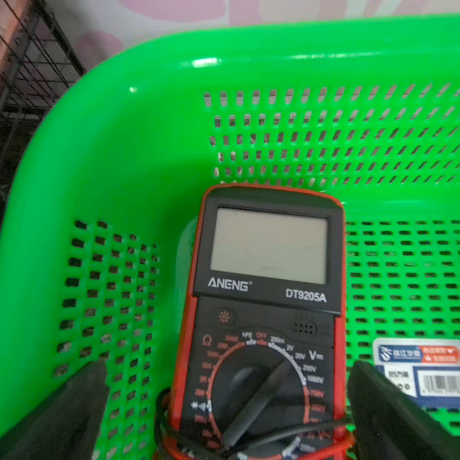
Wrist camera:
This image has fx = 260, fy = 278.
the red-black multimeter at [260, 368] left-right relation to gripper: right
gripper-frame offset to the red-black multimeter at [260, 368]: right 1.7 cm, down 2.5 cm, forward 2.1 cm
